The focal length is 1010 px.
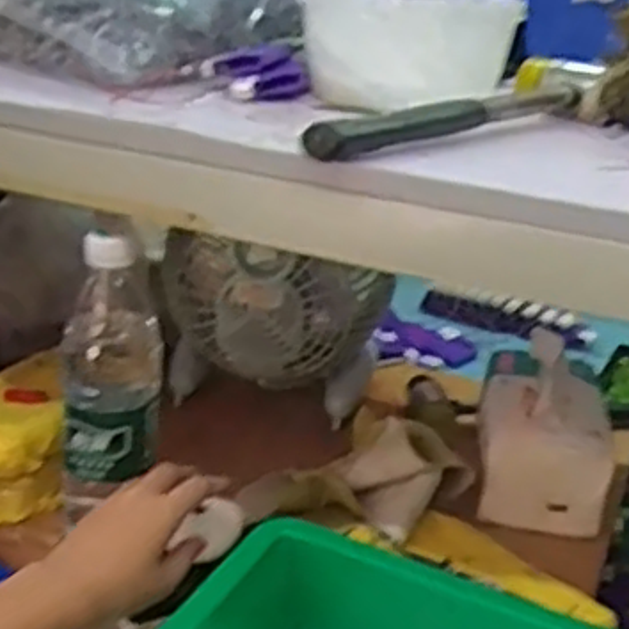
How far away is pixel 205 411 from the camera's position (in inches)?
36.44

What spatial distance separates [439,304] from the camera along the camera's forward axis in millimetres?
1346

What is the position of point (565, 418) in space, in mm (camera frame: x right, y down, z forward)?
(190, 78, 775)

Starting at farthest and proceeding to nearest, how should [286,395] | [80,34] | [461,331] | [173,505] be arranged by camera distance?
[461,331] → [286,395] → [80,34] → [173,505]

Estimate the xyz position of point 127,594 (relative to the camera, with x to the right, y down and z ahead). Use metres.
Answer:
(-0.106, 0.158, 0.574)

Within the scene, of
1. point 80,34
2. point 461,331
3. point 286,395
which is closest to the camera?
point 80,34

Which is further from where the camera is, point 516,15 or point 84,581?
point 516,15

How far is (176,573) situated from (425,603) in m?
0.15

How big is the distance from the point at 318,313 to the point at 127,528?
32.7 cm

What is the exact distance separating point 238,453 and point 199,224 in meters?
0.29

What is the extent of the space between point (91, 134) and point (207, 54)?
0.525 ft

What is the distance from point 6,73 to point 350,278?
1.082 ft

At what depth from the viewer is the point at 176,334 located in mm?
997

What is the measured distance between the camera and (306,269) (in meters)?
0.85

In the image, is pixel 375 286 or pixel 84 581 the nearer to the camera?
pixel 84 581

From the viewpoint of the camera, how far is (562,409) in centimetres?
77.3

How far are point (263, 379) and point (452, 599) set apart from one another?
14.89 inches

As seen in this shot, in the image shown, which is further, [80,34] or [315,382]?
[315,382]

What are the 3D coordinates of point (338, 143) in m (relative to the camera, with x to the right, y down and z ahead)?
(0.013, -0.093, 0.550)

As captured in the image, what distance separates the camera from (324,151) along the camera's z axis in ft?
1.80

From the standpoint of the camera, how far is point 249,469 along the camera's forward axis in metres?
0.83

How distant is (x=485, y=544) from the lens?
0.70 metres

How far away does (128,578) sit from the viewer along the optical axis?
576mm
